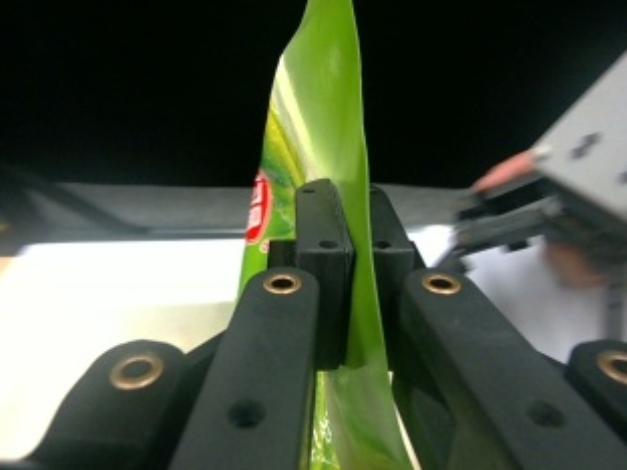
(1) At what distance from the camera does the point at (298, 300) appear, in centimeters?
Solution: 7.2 centimeters
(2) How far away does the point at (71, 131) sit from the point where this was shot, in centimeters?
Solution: 116.4 centimeters
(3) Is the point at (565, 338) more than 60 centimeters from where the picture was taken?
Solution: no
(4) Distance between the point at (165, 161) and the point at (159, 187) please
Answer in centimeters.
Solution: 17.6 centimeters
